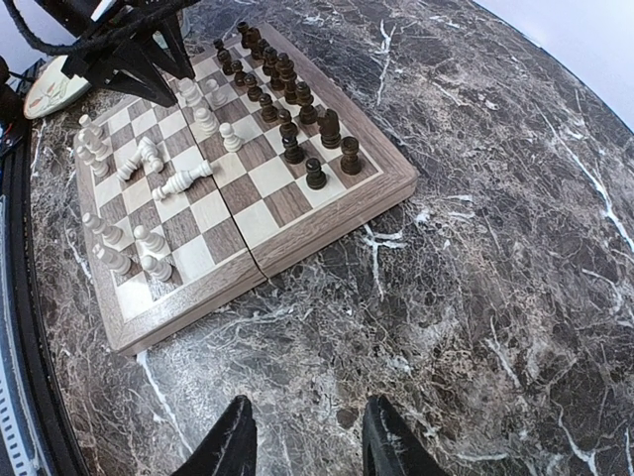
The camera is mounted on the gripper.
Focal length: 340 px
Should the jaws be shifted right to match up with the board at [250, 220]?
No
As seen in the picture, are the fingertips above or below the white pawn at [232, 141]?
Below
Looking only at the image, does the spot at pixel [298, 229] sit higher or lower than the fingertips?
Higher
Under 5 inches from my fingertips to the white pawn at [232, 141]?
No
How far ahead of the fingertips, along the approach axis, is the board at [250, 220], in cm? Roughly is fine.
18
